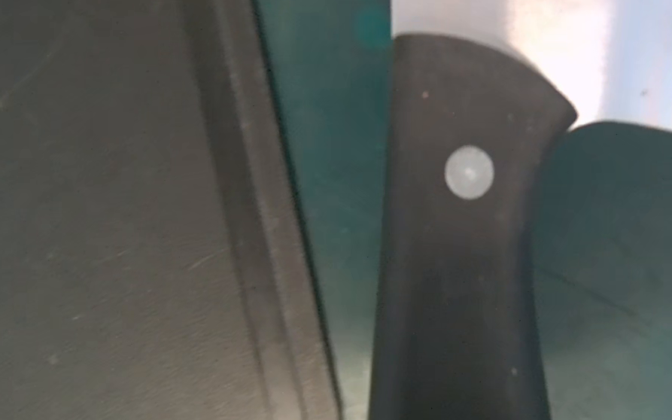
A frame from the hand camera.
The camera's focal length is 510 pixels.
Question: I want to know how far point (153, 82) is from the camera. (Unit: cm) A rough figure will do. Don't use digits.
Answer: Seventeen centimetres

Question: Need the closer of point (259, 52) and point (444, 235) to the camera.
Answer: Point (444, 235)

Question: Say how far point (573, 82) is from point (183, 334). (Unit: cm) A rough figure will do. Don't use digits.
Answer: Thirteen centimetres

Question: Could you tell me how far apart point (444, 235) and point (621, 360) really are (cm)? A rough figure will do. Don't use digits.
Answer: Nine centimetres

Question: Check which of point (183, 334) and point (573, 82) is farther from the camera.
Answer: Point (183, 334)

